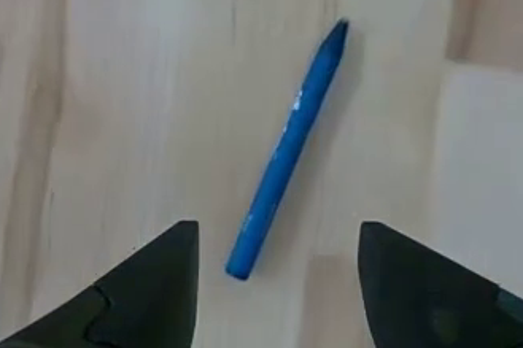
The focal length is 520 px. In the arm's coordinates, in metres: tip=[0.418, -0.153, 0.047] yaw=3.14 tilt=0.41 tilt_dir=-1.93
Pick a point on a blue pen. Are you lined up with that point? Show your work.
Blue pen: at (306, 108)
Going straight down, the gripper lands at: (249, 226)
Offset right in the picture ≈ 0.017 m
Offset up in the picture ≈ 0.036 m
Picture right, in the arm's axes = (cos(yaw), sin(yaw)) = (cos(3.14), sin(3.14)) = (-1.000, 0.002)
Picture up, in the arm's axes = (-sin(yaw), cos(yaw)) = (-0.002, -1.000)
Move = offset right × picture right + offset up × picture up = 0.017 × (-1.000, 0.002) + 0.036 × (-0.002, -1.000) = (-0.017, -0.036) m
Goal = tip + move = (0.418, -0.153) + (-0.017, -0.036) = (0.401, -0.189) m
Length of the move = √((-0.017)² + (-0.036)²) = 0.040 m
Lined up (within 0.02 m)? 0.040 ≥ 0.02, so no
